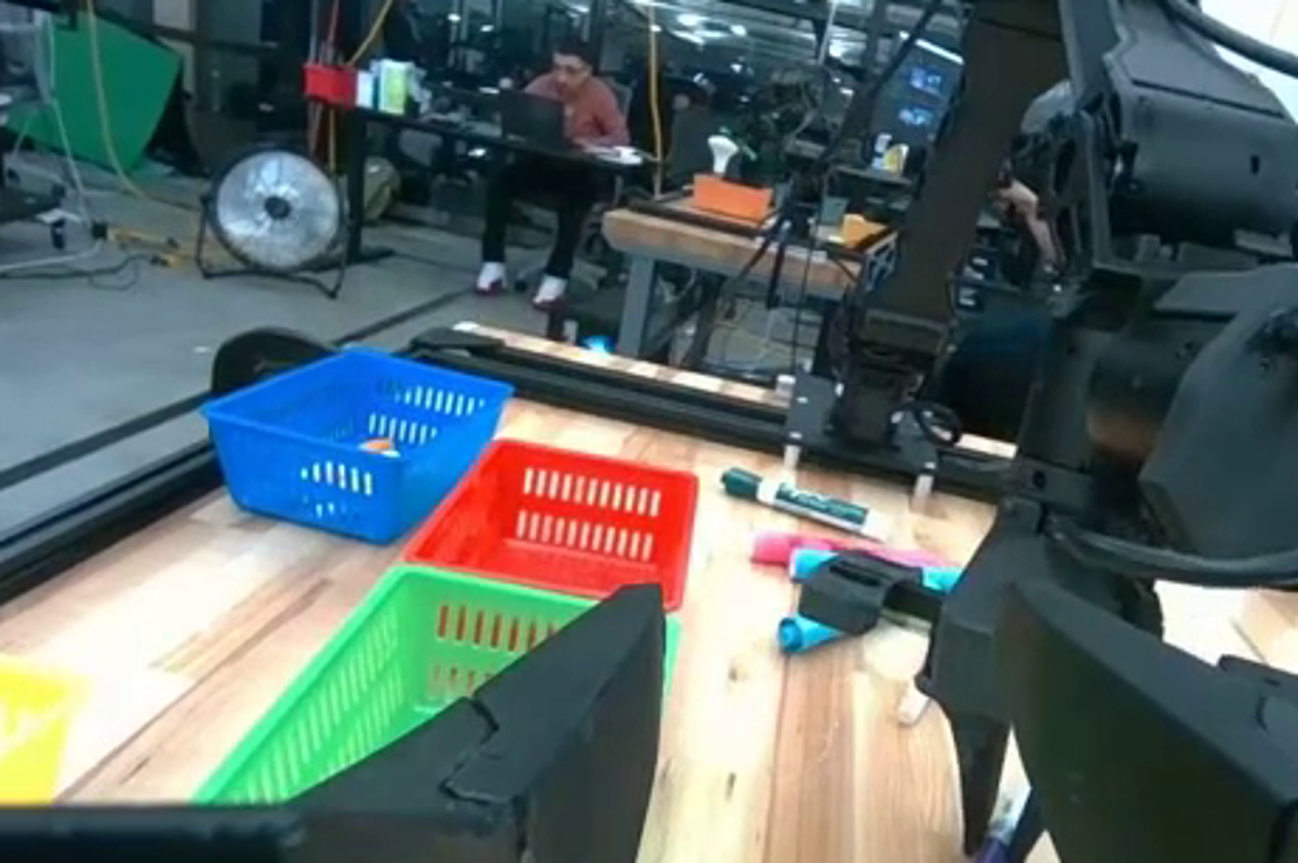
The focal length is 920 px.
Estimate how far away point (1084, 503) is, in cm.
29.7
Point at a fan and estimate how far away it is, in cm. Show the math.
Location: (272, 215)
Endpoints: (205, 205), (342, 228)
Span in pixels = √((342 − 205)² + (228 − 205)²) = 139 px
Real span ≈ 52.4 cm
Distance from the camera = focal length × real span / span in pixels = 920 × 52.4 / 139 = 346.8 cm
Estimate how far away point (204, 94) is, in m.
4.159
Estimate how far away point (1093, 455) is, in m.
0.294
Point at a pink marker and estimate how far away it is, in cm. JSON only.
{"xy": [771, 545], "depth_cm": 55.9}
